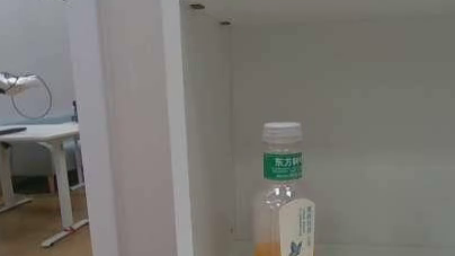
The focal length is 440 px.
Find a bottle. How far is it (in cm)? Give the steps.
Location: (284, 217)
Opposite edges: (253, 217), (314, 217)
Apparent size = 314 − 253 = 61 px
Actual size ≈ 6.4 cm
Distance from the camera = focal length × actual size ÷ apparent size = 440 × 6.4 ÷ 61 = 46.2 cm
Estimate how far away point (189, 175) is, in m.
0.464
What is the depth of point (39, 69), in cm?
478.9
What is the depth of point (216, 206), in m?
0.579
